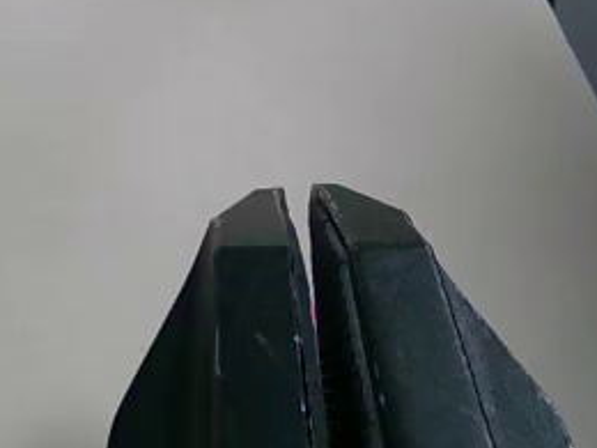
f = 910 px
Q: checking depth order, point <106, 99> or point <237, 322> nearer the camera?
A: point <237, 322>
Q: What depth would a depth sensor at the camera report for point <483, 70> (cm)? Round it.
A: 20
Q: Determine whether point <249, 309> is positioned at a distance of less than 3 cm from the camera. True or false?
A: False
Q: closer one? point <396, 180> / point <301, 334>
A: point <301, 334>
